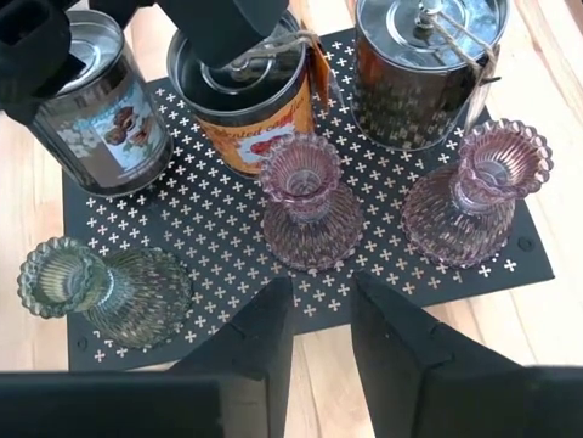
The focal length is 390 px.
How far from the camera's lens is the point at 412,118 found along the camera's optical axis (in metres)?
0.235

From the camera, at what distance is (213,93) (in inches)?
8.02

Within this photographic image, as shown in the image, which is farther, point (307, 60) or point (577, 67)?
point (577, 67)

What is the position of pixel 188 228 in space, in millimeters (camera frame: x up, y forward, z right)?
(-7, 281, -74)

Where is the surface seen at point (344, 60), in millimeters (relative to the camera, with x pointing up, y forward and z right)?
(122, 303, 41)

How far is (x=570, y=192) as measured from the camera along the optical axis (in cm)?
38.8

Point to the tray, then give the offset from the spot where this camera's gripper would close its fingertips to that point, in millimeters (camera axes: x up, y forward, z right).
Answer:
(473,279), offset (-19, 137, 104)

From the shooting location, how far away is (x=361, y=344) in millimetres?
93

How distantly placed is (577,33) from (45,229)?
63.8 centimetres

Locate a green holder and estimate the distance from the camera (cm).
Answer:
(96, 290), 19.6 cm

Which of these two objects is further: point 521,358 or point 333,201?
point 521,358

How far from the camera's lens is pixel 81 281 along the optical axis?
187 mm

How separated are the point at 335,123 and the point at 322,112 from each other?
1.3 centimetres

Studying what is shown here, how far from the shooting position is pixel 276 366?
0.224 feet

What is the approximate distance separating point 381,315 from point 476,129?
137 millimetres

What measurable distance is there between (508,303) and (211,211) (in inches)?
11.26

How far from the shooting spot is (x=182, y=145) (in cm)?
29.9

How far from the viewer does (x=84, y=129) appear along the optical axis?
0.701 ft

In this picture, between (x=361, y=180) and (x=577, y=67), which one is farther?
(x=577, y=67)
